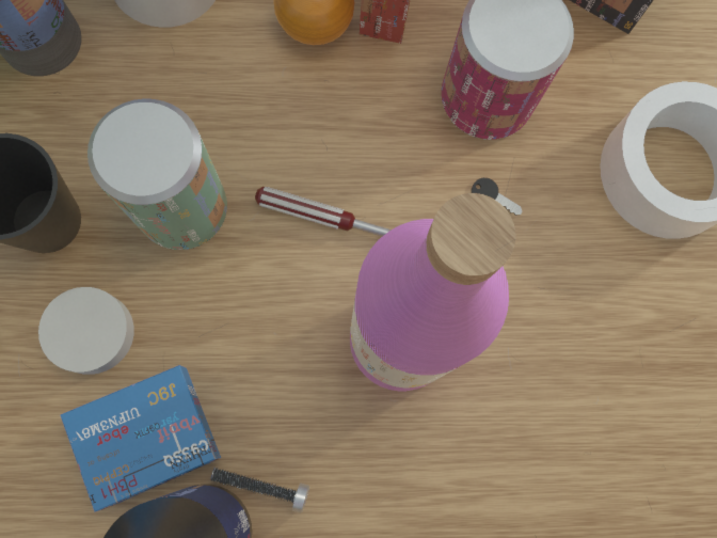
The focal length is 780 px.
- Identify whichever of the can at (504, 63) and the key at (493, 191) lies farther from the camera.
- The key.
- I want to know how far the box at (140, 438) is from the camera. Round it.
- About 21 inches.
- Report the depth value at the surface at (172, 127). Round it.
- About 18 inches.
